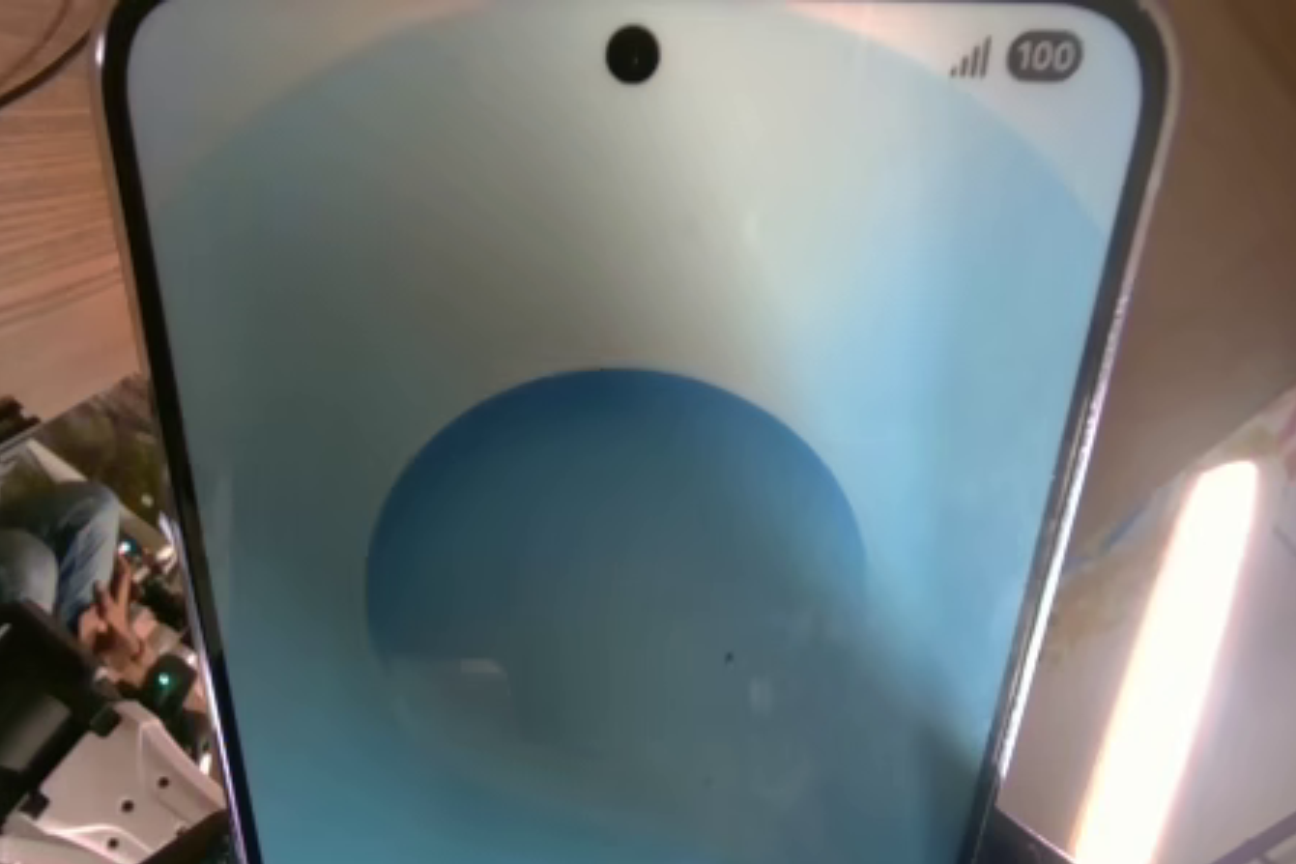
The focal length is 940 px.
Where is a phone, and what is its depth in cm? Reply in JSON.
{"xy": [630, 276], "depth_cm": 6.6}
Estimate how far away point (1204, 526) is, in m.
2.37
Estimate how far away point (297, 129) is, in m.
0.06
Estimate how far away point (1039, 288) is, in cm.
6.6
